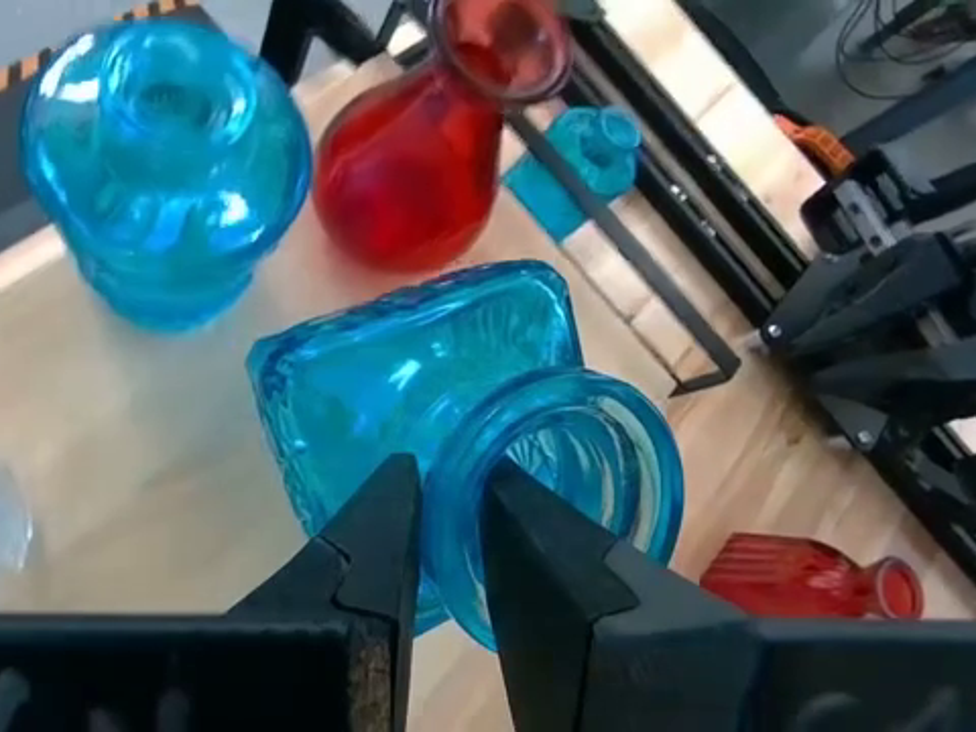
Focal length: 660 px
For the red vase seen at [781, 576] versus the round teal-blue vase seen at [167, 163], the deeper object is the red vase.
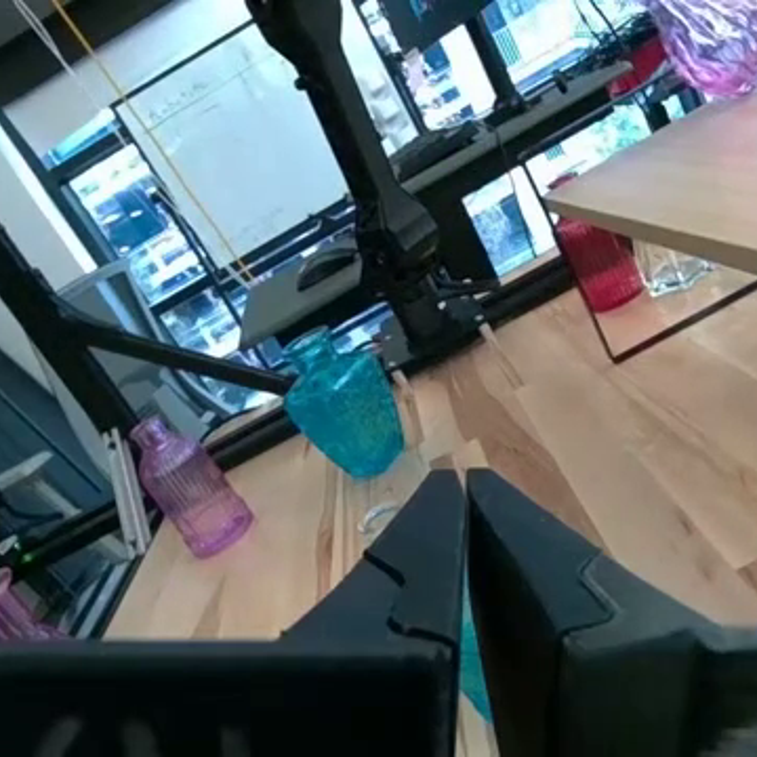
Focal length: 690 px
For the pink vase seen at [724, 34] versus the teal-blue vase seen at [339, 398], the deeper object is the teal-blue vase.
